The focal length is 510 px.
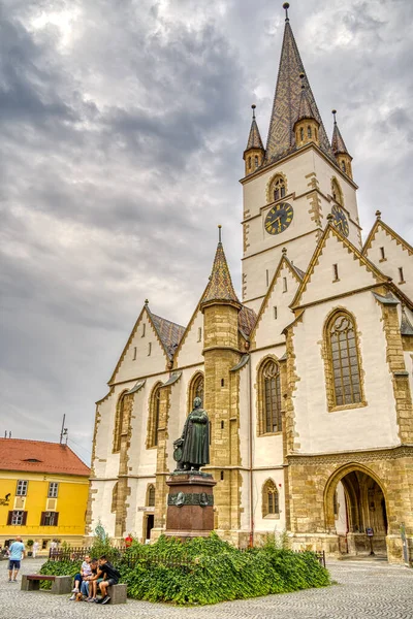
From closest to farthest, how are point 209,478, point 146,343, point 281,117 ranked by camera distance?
point 209,478
point 146,343
point 281,117

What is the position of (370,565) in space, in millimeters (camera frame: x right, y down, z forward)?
(5833, 9145, 18266)

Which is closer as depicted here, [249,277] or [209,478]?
[209,478]

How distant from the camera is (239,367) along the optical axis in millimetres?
27812

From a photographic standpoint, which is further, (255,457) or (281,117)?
(281,117)

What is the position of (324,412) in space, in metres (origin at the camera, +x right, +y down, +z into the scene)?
(5.23, 4.54, 22.66)

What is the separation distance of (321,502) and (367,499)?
509 cm

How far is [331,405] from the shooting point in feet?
74.1

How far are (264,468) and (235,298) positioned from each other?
961cm

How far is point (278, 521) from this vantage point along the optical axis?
80.7 ft

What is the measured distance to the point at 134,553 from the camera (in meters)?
11.9

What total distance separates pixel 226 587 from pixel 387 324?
14.0 metres

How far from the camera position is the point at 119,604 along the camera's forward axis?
1030cm

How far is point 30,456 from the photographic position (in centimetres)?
4125

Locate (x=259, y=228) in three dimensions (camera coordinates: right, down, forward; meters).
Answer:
(4.07, -6.20, 39.22)

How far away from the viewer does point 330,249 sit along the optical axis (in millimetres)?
25203

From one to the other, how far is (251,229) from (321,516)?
23.9m

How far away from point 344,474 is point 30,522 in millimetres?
26503

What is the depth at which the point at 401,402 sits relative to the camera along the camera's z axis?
20047 mm

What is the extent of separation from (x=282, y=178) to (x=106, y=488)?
2589 cm

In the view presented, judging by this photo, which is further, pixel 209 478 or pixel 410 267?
pixel 410 267

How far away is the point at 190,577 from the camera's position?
10.6 metres

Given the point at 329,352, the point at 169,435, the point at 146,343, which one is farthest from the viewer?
the point at 146,343
